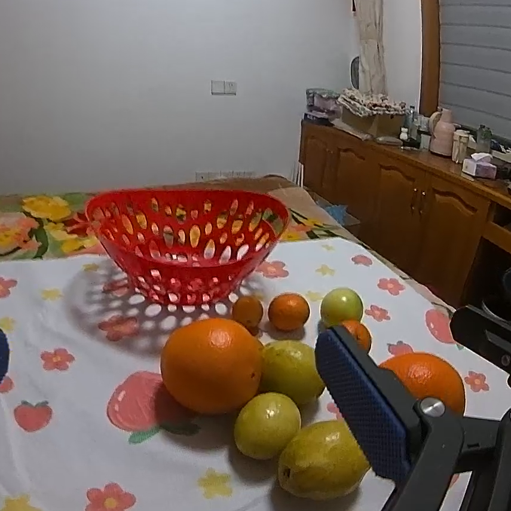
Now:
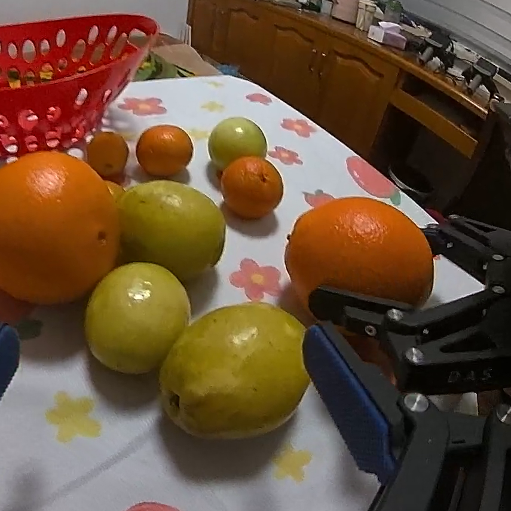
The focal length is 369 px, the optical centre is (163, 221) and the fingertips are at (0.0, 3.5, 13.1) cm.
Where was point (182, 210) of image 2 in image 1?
[303, 362]
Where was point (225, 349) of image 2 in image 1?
[320, 442]
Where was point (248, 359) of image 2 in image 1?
[333, 448]
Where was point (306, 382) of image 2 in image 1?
[365, 466]
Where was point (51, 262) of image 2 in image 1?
[221, 388]
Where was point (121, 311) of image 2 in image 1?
[261, 420]
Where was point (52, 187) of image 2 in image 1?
[224, 343]
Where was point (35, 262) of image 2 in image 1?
[211, 387]
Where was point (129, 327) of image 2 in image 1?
[265, 429]
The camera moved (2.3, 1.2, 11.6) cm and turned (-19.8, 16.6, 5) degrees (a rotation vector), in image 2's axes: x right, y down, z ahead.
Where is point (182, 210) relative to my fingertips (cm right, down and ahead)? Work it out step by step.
Match in image 1: (303, 362)
Lens distortion: too large to triangulate
Depth by eye ~ 19.7 cm
Right of the camera = (x - centre x) * depth / focal length = (182 - 163) * 19.7 / 369 = 1.0 cm
Down from the camera = (y - centre y) * depth / focal length = (210 - 221) * 19.7 / 369 = -0.6 cm
Offset = (right, down, depth) - fingertips = (1.0, -0.6, 19.7) - (0.0, 3.5, 13.1) = (1.0, -4.1, 6.6) cm
Between the fingers? no
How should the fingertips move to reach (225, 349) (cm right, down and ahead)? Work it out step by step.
Match in image 1: (320, 442)
Lens distortion: too large to triangulate
Depth by eye ~ 12.9 cm
Right of the camera ~ 2.3 cm
Down from the camera ~ 4.8 cm
Offset = (right, down, depth) - fingertips = (2.3, 4.8, 12.9) - (0.0, 3.5, 13.1) = (2.3, 1.3, -0.2) cm
Between the fingers? maybe
